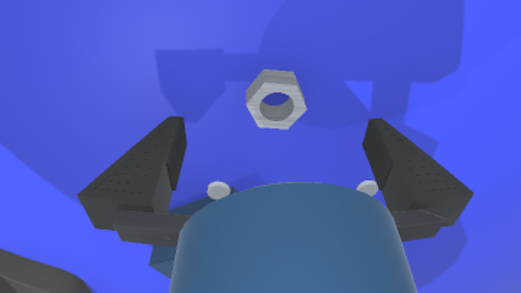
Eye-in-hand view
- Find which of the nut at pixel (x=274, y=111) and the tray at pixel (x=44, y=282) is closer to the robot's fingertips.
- the nut
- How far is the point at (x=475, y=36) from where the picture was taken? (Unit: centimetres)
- around 10.6 cm
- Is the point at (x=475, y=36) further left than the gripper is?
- nope
